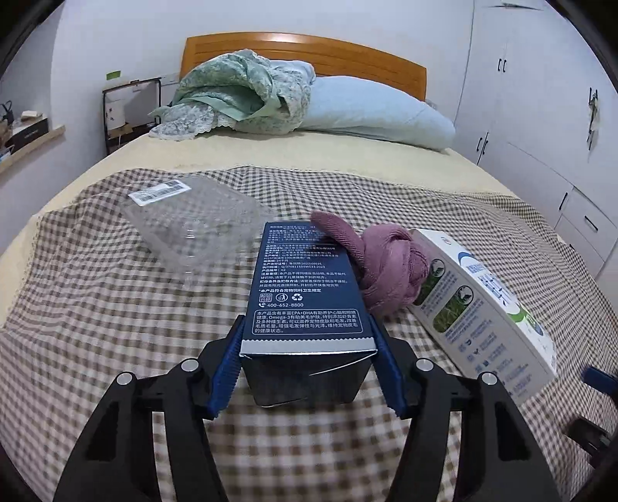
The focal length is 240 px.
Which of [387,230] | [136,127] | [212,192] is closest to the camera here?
[387,230]

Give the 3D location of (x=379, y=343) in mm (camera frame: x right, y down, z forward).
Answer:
(32, 35, 94)

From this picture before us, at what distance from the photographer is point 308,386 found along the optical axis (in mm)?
110

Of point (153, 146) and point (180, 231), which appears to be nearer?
point (180, 231)

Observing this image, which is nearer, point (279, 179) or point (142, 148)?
point (279, 179)

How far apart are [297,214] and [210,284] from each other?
6.60 inches

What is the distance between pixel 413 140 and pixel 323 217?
1.075 metres

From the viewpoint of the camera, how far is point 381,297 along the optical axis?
160 millimetres

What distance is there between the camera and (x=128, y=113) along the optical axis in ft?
3.207

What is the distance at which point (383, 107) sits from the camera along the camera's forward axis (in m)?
0.849

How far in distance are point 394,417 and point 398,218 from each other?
0.322m

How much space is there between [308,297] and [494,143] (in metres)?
1.987

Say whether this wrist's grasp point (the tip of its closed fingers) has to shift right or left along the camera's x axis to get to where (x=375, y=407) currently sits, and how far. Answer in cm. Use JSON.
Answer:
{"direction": "right", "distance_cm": 4.9}

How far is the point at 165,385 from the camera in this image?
0.207 ft

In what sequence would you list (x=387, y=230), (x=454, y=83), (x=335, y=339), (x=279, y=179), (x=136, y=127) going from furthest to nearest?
(x=454, y=83)
(x=136, y=127)
(x=279, y=179)
(x=387, y=230)
(x=335, y=339)

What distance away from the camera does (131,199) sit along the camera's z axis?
7.01 inches

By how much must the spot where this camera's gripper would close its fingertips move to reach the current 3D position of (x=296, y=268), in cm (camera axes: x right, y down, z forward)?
(-0.5, -3.0, 1.0)

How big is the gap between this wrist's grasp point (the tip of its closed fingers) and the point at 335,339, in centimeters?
3.5

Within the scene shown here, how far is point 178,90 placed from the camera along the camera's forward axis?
61.0cm

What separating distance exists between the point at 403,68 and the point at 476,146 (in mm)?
838

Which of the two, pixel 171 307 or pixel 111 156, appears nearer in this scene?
pixel 171 307

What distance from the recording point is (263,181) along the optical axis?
1.319ft

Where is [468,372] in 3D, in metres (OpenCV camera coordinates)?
(0.143, 0.098, 0.157)

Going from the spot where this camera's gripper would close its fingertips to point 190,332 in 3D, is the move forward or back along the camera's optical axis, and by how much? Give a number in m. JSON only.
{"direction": "forward", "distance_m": 0.032}

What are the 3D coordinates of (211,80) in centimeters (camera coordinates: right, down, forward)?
(-30.9, -59.4, 57.7)

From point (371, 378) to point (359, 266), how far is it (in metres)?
0.082

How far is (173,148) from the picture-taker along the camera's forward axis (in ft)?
1.889
